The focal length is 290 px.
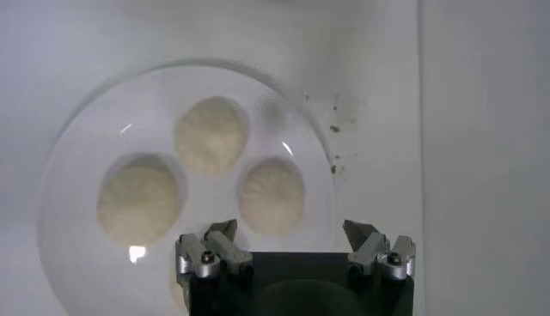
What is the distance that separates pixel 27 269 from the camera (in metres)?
0.281

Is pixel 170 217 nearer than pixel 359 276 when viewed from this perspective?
No

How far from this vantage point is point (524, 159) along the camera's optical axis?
298 mm

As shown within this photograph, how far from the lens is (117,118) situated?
0.302 meters

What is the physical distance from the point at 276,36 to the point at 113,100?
218mm

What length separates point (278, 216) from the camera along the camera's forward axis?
0.353 metres

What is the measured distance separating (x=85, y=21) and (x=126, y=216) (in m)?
0.225

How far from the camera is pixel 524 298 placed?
29.3 cm

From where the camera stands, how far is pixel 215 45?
1.174 feet

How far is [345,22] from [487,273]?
37.7 cm

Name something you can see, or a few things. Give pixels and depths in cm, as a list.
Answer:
- plate [78,146]: 28.7 cm

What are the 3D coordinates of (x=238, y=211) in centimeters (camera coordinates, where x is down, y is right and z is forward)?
(6.0, -4.8, 34.2)

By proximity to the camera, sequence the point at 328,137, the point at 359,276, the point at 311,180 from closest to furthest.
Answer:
the point at 359,276 → the point at 311,180 → the point at 328,137

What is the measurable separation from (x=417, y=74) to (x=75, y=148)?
0.471 metres

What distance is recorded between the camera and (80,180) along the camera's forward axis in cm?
29.0

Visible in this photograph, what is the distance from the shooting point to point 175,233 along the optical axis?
31.9 cm

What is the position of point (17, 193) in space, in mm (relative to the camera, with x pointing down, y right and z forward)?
(32, -262, 284)

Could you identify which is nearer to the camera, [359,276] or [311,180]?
[359,276]
